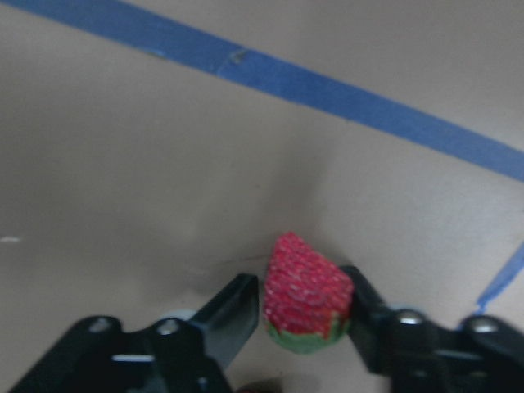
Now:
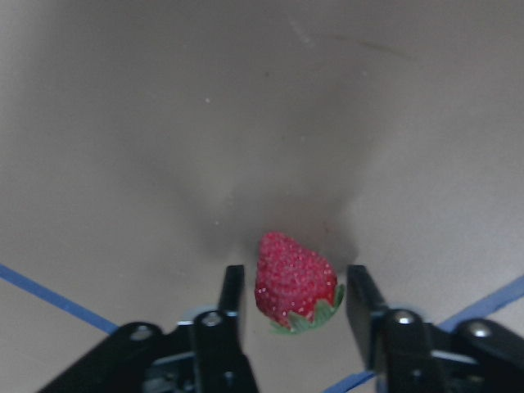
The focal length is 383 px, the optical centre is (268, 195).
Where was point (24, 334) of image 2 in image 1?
out of view
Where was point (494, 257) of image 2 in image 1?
hidden
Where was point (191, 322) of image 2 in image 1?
on the gripper
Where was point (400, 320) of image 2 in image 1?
on the gripper
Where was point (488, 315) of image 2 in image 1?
hidden
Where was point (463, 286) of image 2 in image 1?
hidden
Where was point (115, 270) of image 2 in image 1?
out of view
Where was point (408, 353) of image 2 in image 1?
on the gripper
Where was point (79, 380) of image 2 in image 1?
on the gripper
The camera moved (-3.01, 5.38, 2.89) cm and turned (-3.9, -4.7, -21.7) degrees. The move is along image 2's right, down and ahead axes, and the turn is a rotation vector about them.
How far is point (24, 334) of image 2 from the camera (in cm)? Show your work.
Match in image 1: out of view, so can't triangulate
Estimated depth ≈ 19.9 cm
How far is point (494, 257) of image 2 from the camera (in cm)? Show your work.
Match in image 1: hidden, so can't triangulate
Estimated depth ≈ 14.3 cm
